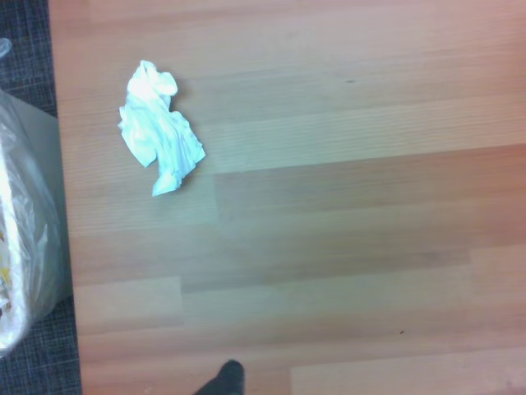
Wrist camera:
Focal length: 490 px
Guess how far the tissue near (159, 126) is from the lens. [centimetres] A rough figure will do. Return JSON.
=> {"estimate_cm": 42}
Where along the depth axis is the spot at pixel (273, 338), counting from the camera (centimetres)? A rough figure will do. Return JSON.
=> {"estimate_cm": 43}
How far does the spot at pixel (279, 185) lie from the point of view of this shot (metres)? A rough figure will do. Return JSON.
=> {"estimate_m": 0.44}
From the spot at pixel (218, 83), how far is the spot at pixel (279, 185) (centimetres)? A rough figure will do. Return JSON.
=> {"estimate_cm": 11}
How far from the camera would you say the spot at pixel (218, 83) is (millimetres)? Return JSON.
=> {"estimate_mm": 439}
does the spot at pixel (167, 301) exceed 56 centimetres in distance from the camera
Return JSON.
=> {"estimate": false}
